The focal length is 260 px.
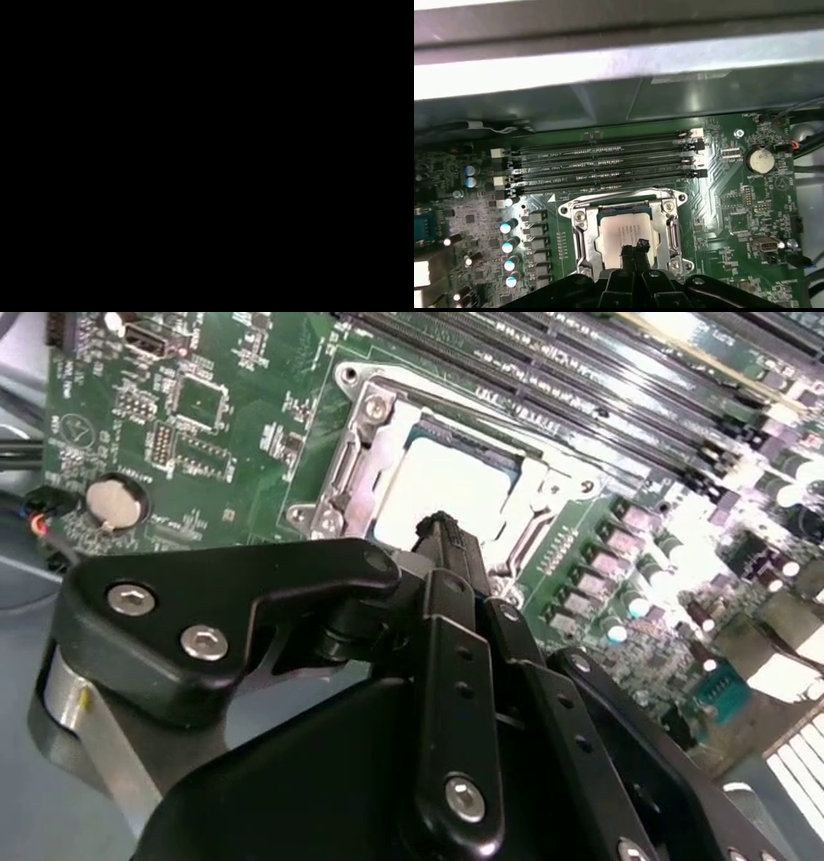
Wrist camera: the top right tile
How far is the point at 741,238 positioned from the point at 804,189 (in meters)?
0.078

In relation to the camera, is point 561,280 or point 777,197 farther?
point 777,197

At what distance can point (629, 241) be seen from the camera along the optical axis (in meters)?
0.196

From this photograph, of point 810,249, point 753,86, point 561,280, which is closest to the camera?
point 561,280

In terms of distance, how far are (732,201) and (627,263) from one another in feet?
0.388

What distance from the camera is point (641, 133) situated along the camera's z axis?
0.204m

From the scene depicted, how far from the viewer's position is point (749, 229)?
20.8cm

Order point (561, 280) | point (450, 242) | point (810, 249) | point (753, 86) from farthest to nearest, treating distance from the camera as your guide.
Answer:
point (810, 249) > point (450, 242) > point (753, 86) > point (561, 280)

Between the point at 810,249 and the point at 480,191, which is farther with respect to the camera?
the point at 810,249

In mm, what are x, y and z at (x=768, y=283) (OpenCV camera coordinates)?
(125, 104, 208)

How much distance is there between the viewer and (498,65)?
0.053 m

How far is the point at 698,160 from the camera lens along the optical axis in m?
0.190

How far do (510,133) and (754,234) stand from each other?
0.214 m

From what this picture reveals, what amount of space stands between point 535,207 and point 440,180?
0.080 m

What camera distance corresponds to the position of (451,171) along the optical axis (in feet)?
0.659

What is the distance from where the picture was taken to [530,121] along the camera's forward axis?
171 mm

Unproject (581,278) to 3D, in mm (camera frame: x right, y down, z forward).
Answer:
(-15, 50, 105)

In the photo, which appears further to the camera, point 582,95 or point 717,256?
point 717,256

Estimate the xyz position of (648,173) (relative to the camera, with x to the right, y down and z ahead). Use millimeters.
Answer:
(24, 13, 204)

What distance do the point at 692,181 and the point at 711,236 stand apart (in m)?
0.048

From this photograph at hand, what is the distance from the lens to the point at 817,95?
0.555 ft

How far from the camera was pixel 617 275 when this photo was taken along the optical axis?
4.27 inches
